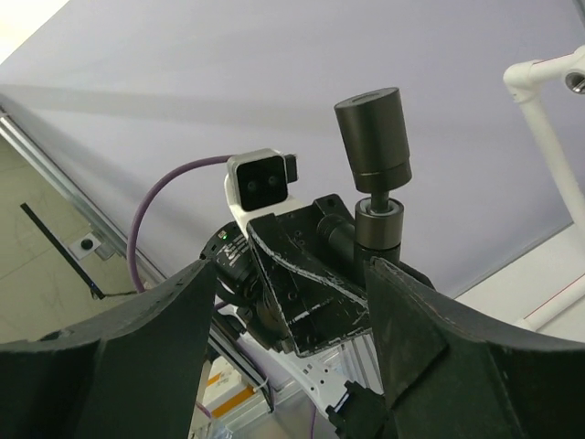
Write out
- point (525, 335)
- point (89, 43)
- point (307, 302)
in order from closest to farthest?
point (525, 335) < point (307, 302) < point (89, 43)

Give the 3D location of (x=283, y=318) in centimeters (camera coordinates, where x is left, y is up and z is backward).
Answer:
(0.6, -6.2, -23.3)

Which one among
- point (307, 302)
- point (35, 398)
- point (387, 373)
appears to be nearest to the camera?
point (35, 398)

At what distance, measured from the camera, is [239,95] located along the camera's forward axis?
69.5cm

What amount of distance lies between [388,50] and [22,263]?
3.19m

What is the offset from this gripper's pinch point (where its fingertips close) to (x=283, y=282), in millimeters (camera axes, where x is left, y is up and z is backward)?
(5, -21, -89)

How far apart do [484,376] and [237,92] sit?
709 mm

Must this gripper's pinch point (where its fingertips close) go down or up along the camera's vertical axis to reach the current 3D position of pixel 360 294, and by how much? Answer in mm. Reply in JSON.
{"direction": "down", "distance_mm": 19}

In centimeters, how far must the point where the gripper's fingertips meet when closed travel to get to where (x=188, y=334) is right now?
5.3

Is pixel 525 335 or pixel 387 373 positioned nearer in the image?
pixel 525 335

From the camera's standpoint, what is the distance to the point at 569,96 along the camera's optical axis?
2.362 feet

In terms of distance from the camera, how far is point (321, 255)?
23.1 cm

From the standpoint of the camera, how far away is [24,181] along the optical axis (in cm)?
312.9

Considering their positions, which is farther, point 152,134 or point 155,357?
point 152,134

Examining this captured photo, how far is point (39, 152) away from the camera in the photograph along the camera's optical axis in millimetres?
703

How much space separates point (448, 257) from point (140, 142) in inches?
27.89

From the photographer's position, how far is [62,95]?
0.69 meters

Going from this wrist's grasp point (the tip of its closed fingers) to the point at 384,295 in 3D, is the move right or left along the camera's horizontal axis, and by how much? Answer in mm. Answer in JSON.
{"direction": "right", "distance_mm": 32}

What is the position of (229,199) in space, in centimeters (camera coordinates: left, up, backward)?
(5.2, 2.0, -29.2)

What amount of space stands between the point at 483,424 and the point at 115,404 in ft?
0.22

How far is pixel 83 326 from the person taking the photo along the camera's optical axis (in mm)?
79

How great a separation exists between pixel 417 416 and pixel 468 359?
35 mm

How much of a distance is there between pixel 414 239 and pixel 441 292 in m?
0.15

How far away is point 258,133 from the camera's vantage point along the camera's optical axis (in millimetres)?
717

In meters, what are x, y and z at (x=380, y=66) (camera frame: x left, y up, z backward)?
(-0.169, 0.305, -0.687)

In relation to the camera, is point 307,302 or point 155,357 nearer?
point 155,357

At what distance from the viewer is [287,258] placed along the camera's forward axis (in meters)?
0.22
